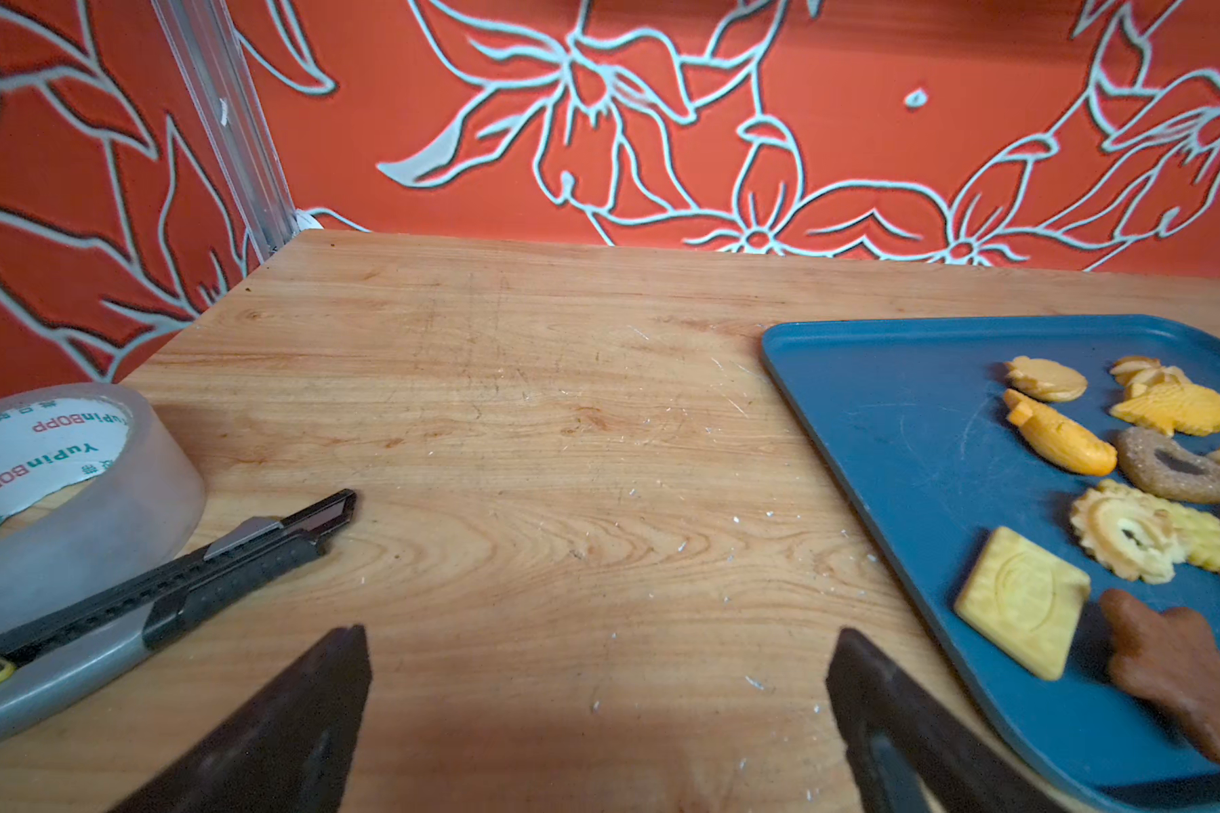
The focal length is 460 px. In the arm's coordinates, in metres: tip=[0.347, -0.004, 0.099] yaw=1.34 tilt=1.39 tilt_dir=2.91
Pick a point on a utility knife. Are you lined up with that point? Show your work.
Utility knife: at (154, 599)
Where the gripper would land if lowered vertically: (589, 783)
Error right in the picture: about -0.163 m
Error up in the picture: about 0.045 m
Picture right, in the arm's axes = (cos(yaw), sin(yaw)) = (cos(1.34), sin(1.34)) = (0.229, 0.973)
Picture up, in the arm's axes = (-sin(yaw), cos(yaw)) = (-0.973, 0.229)
Move = error right * picture right + error up * picture up = -0.163 * (0.229, 0.973) + 0.045 * (-0.973, 0.229) = (-0.081, -0.148) m
Target = tip + move = (0.347, -0.004) + (-0.081, -0.148) = (0.266, -0.152) m
Distance to move = sqrt((-0.081)^2 + (-0.148)^2) = 0.169 m
Lined up (within 0.02 m)? 0.169 >= 0.02, so no
